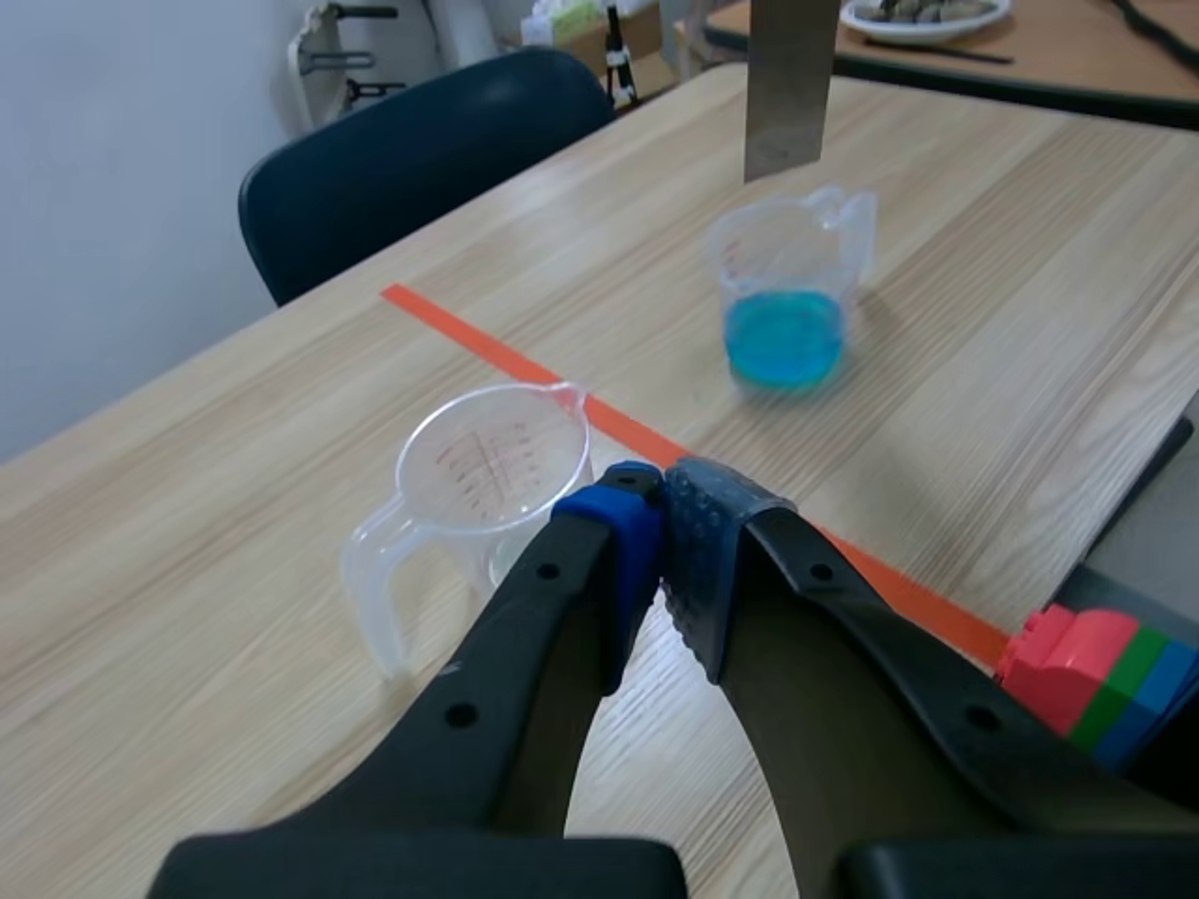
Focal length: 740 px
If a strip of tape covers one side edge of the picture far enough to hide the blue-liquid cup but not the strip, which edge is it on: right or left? Left.
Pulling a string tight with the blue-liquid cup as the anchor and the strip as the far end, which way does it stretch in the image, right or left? Right.
